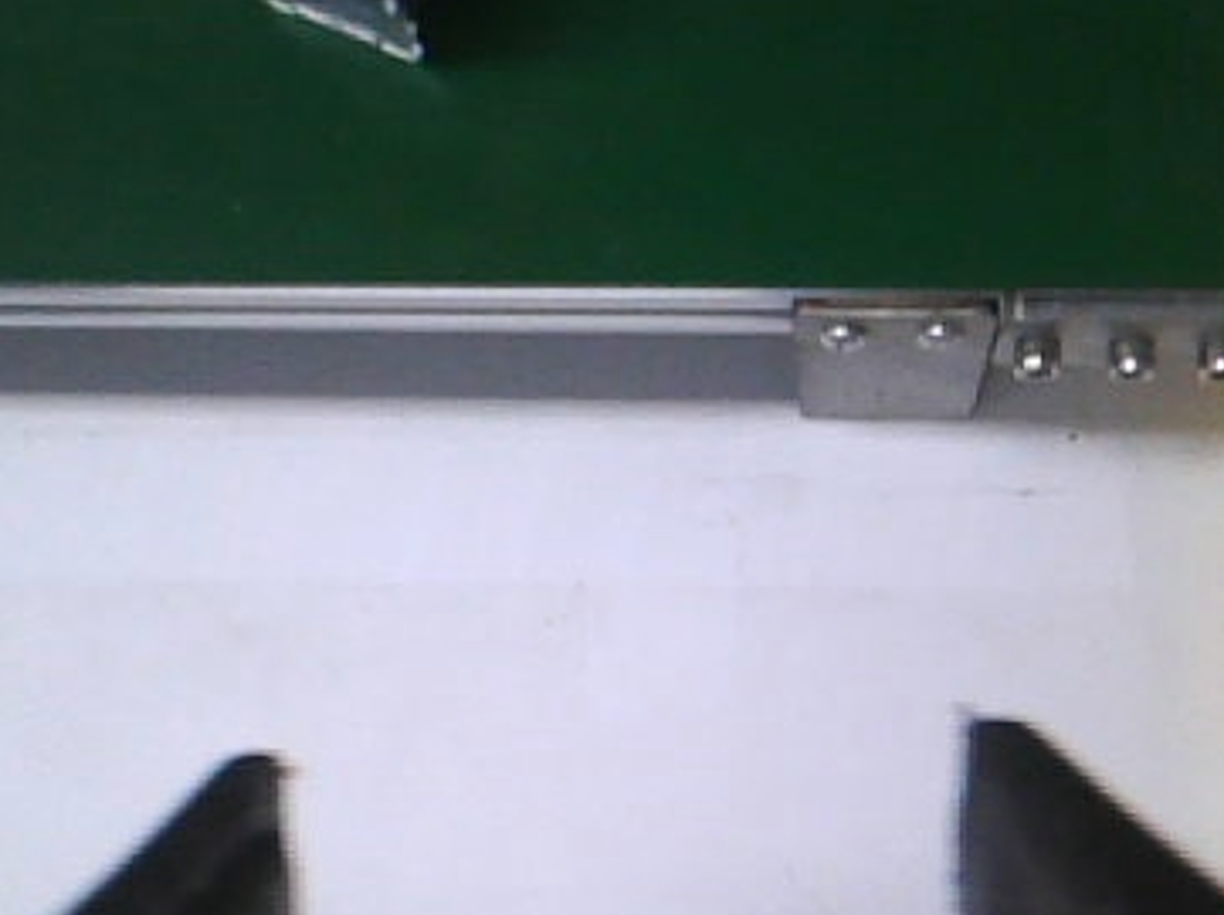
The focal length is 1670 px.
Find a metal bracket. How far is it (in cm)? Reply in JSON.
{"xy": [879, 364], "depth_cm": 29.2}
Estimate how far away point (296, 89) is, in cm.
28.9
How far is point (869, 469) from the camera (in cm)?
33.1
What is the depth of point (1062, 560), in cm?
32.1
